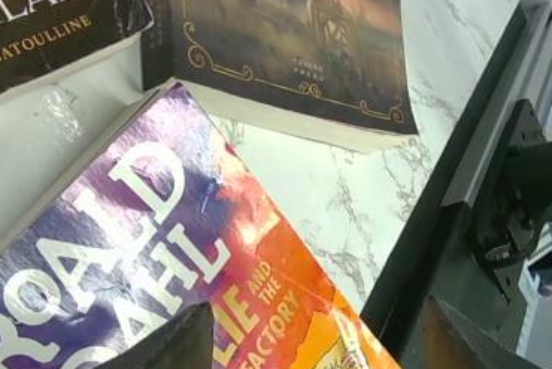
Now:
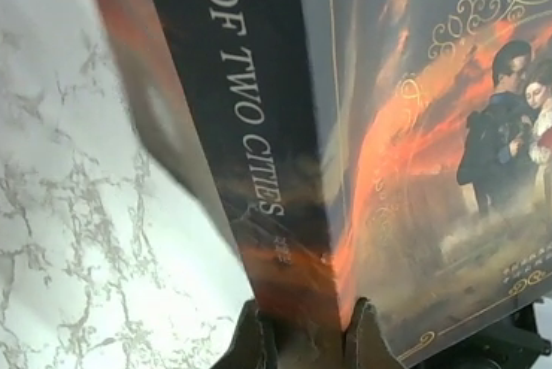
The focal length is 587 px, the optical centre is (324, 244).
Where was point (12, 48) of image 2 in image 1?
out of view
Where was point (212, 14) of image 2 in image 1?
out of view
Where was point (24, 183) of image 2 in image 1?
out of view
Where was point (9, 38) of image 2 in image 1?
out of view
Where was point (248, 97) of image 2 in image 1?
out of view
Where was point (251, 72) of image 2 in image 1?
out of view
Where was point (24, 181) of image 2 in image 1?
out of view
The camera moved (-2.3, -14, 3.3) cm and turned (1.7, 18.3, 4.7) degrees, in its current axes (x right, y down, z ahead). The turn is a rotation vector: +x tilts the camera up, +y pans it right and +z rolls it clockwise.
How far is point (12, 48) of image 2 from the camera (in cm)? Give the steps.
In image 1: out of view, so can't triangulate
Depth: about 23.9 cm
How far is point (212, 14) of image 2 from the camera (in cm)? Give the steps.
In image 1: out of view, so can't triangulate
Depth: about 8.1 cm
